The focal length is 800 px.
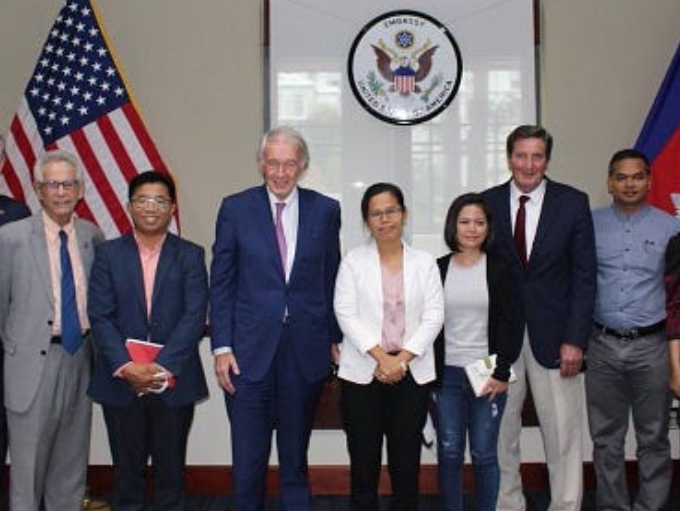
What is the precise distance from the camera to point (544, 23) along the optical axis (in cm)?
394

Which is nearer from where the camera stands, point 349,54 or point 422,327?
point 422,327

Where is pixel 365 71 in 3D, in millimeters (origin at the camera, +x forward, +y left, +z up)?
(4001, -131, 928)

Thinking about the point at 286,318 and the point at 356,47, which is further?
the point at 356,47

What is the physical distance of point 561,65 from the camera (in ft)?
12.9

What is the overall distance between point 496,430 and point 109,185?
6.67 feet

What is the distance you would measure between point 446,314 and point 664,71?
1939 mm

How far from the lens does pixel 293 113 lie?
4.06 m

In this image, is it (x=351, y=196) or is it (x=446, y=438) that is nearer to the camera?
(x=446, y=438)

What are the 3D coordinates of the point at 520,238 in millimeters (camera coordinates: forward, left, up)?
(3093, -706, 65)

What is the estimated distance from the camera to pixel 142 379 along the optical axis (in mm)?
2780

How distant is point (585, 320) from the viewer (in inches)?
119

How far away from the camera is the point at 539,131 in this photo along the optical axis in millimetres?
3056

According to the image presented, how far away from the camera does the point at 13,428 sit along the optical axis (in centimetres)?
293

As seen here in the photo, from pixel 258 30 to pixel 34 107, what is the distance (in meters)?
1.13

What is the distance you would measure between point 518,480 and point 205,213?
1.97 m

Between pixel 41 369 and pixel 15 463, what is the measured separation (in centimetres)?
36

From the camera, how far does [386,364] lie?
275cm

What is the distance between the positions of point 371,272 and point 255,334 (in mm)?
460

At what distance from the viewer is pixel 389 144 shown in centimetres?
404

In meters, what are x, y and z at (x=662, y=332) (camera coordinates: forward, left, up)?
(3.07, -1.26, -0.30)
